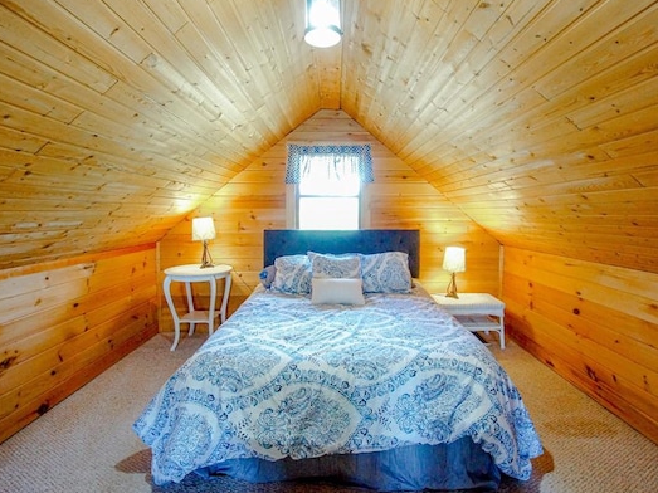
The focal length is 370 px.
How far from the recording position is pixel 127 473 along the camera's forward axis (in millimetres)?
1864

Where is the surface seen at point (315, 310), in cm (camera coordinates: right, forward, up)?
(-10, 264, -45)

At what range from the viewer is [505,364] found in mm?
3134

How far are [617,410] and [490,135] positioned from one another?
1.91 meters

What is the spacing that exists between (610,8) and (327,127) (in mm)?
3024

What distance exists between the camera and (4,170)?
4.71ft

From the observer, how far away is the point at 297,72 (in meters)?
2.50

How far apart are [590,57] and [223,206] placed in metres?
3.32

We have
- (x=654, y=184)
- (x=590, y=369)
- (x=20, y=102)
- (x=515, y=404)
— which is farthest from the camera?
(x=590, y=369)

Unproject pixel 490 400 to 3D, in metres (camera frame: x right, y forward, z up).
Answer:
(0.73, 1.69, -0.70)

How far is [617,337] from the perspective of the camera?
2.35 metres

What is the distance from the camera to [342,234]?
377cm

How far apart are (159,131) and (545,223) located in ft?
8.21

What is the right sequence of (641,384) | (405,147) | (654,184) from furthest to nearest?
(405,147)
(641,384)
(654,184)

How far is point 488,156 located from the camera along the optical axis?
7.53 ft

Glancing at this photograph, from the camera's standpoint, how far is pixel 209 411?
171cm

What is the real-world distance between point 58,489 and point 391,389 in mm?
1613

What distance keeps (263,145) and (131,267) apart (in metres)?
1.68

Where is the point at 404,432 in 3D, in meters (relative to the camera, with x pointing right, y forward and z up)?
(0.35, 1.70, -0.85)

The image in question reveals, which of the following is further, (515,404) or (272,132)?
(272,132)

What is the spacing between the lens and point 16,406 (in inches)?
86.7

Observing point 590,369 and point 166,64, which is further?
point 590,369

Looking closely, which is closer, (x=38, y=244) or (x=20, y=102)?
(x=20, y=102)
